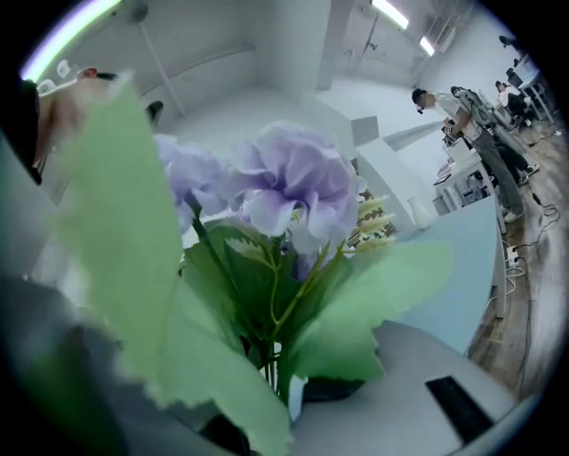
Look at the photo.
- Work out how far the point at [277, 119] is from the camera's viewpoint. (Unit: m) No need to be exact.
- About 1.03 m.
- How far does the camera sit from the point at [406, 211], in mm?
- It's about 823 mm away.
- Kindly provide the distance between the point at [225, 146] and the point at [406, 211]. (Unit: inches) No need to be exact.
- They're about 60 in apart.
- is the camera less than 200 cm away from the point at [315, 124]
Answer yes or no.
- Yes
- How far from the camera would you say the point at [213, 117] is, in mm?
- Its depth is about 1031 mm.
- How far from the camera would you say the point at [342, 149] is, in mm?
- Roughly 1024 mm from the viewpoint.
